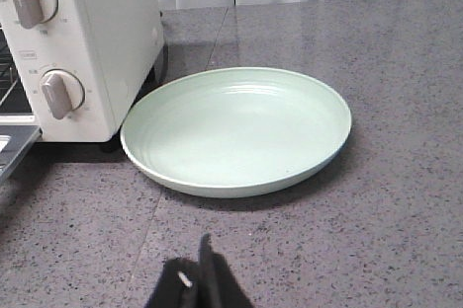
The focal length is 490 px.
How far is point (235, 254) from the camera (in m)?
0.329
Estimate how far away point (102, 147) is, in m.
0.442
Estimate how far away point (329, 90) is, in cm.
43.8
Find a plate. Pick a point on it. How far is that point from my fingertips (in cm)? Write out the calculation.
Where the fingertips would meet: pixel (199, 294), depth: about 11.7 cm
Plate: pixel (234, 132), depth: about 44.4 cm
Forward = object depth - fingertip depth = 44.4 - 11.7 = 32.7 cm
Right of the fingertips: about 4.1 cm
Down from the fingertips: about -5.8 cm
Straight-line distance = sqrt(forward^2 + right^2 + down^2) = sqrt(32.7^2 + 4.1^2 + (-5.8)^2) = 33.5 cm
